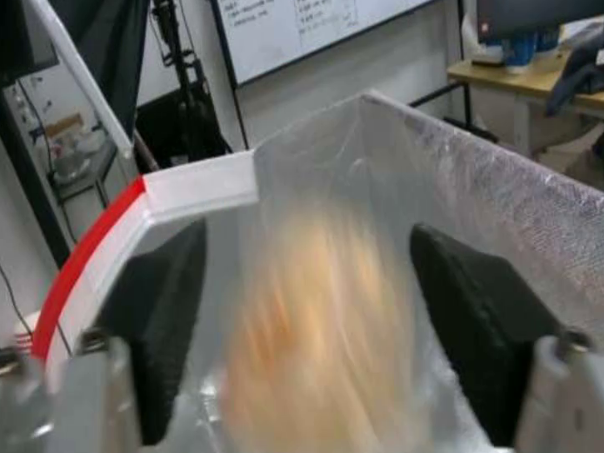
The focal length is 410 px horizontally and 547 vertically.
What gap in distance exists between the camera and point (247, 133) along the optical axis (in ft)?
8.821

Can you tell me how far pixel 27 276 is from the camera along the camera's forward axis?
1061 millimetres

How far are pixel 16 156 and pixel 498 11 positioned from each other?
1.368 m

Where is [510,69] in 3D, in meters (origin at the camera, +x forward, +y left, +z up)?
(1.272, -0.632, 0.359)

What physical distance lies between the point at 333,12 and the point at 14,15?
183.3 centimetres

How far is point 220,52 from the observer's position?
2405mm

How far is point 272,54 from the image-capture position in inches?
95.08

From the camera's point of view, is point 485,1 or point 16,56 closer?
point 16,56

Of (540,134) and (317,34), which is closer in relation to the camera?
(540,134)

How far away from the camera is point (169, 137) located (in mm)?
2701

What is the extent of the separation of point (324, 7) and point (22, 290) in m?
2.018

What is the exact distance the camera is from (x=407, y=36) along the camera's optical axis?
2.904 m

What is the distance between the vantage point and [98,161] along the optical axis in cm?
181.9

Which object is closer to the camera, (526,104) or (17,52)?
(17,52)

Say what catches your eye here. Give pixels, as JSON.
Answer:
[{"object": "clear-wrapped bun", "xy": [328, 331]}]

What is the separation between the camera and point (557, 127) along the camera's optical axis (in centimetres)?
125.1

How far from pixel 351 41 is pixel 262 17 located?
69.8 cm

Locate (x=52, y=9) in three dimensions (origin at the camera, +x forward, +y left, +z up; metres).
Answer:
(0.956, 0.618, 0.404)
